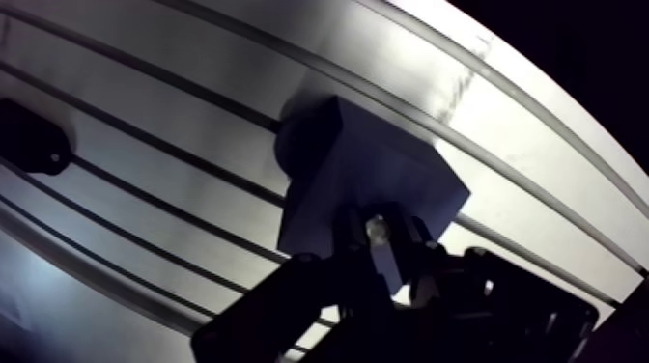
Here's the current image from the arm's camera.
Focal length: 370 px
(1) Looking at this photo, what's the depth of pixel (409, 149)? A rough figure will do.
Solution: 187 mm
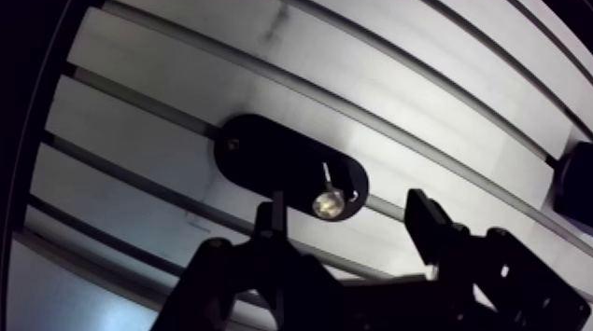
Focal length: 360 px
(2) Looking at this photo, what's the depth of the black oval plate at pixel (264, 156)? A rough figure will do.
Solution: 216 mm
